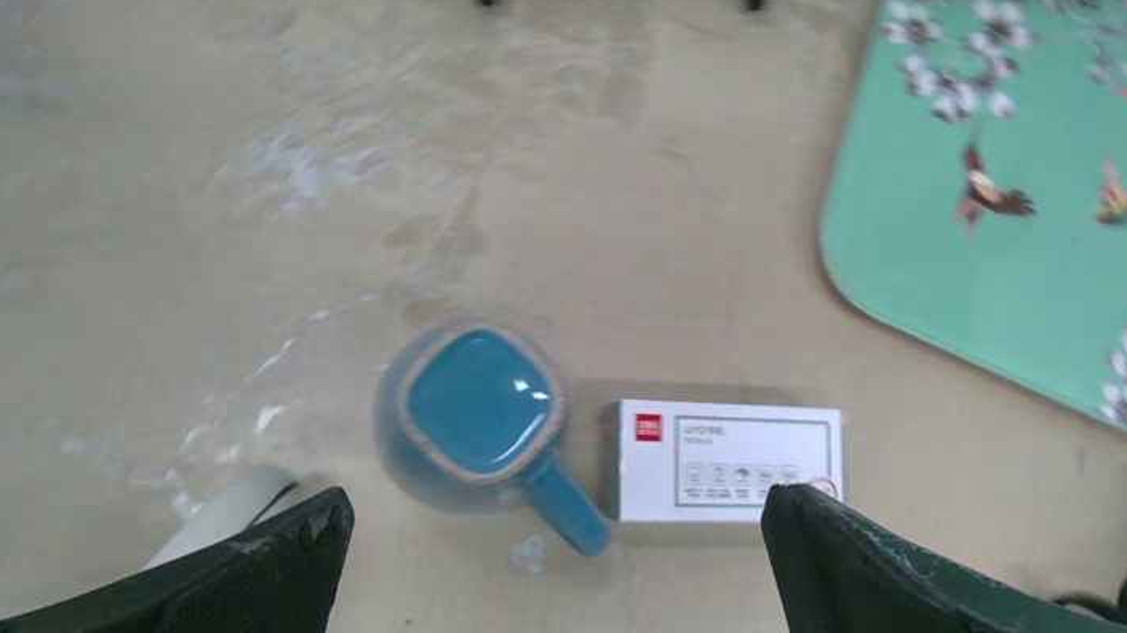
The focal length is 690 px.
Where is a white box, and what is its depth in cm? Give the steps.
Pixel: (699, 456)
Edge pixels: (720, 403), (720, 521)
Size in pixels = 521 - 403 = 118 px
Physical size ≈ 5.4 cm
Distance from the camera = focal length × physical size / size in pixels = 690 × 5.4 / 118 = 31.6 cm
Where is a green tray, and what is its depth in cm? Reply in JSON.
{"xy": [1047, 221], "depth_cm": 42.1}
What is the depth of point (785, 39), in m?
0.397
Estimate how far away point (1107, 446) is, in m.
0.414
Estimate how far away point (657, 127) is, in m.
0.369
